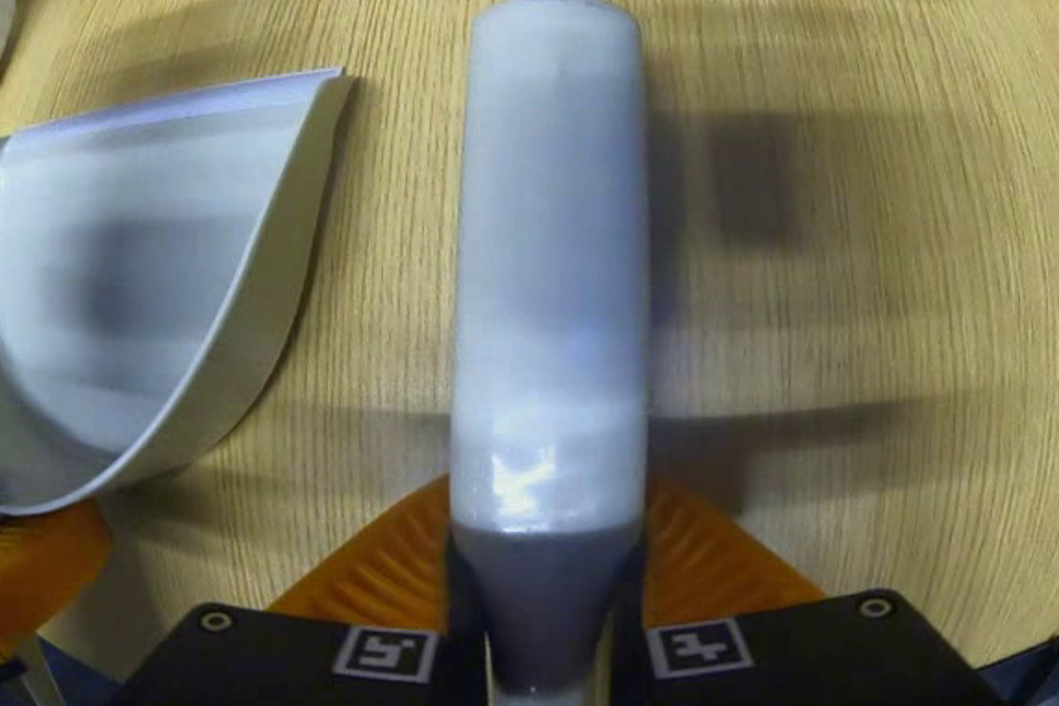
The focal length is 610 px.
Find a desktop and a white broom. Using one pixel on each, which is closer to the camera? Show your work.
Desktop: pixel (969, 193), depth ≈ 13.7 cm
White broom: pixel (552, 267), depth ≈ 10.6 cm
Depths: 10.6 < 13.7
Closer to the camera: white broom
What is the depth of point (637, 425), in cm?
10.6
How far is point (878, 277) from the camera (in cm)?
13.8
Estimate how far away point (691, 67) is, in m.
0.158
